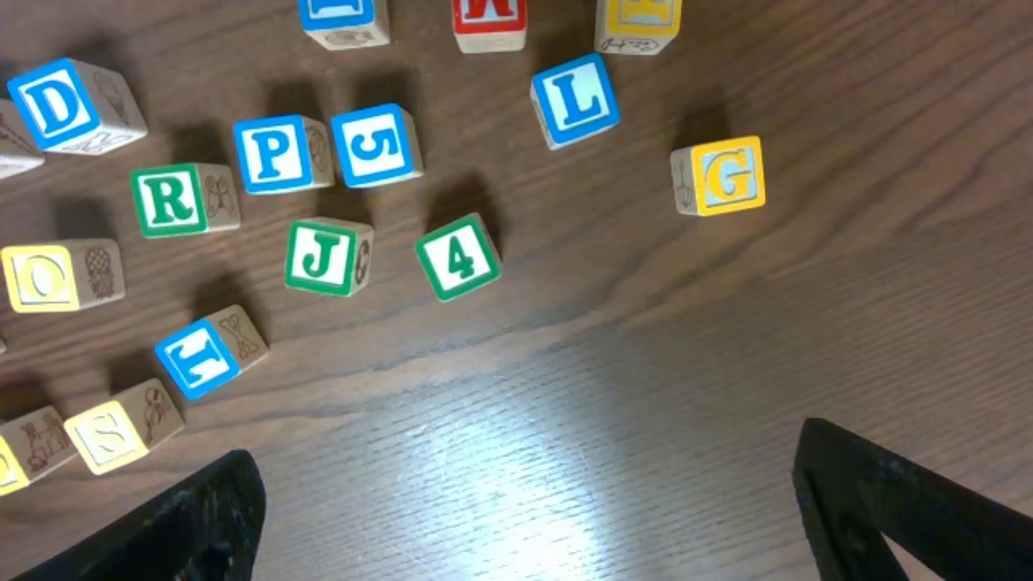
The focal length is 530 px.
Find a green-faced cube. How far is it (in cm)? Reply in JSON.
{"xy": [184, 194], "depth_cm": 22.4}
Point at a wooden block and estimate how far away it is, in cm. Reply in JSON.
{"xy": [62, 275], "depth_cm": 23.1}
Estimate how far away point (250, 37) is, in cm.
24.1
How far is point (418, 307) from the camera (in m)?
0.264
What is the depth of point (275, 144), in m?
0.220
